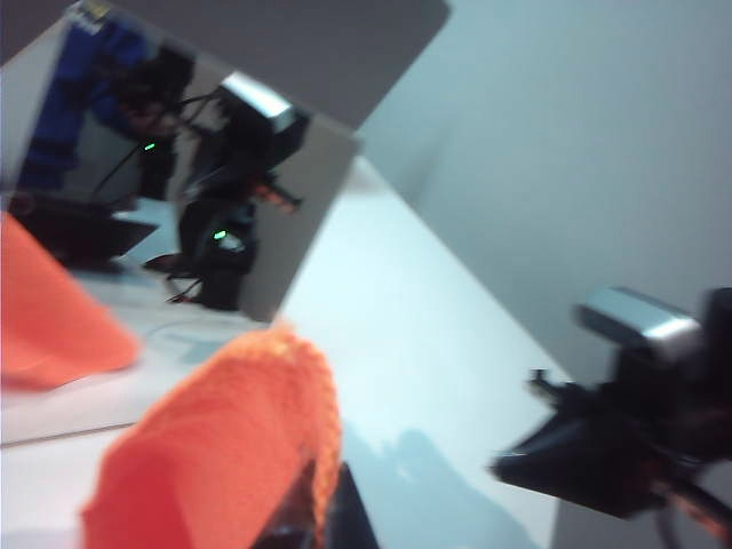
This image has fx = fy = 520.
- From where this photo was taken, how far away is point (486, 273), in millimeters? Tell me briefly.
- The range from the camera to point (486, 273) is 1332 mm.
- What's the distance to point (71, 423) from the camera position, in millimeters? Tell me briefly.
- Seen from the camera, point (71, 423) lies at a depth of 312 mm.
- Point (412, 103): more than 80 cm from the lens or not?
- Yes
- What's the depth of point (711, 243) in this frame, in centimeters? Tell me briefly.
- Point (711, 243) sits 110 cm from the camera.
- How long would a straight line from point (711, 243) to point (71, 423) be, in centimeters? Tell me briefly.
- The segment joining point (711, 243) and point (71, 423) has a length of 120 cm.
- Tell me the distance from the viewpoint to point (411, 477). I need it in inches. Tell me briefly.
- From the lens, point (411, 477) is about 20 in away.
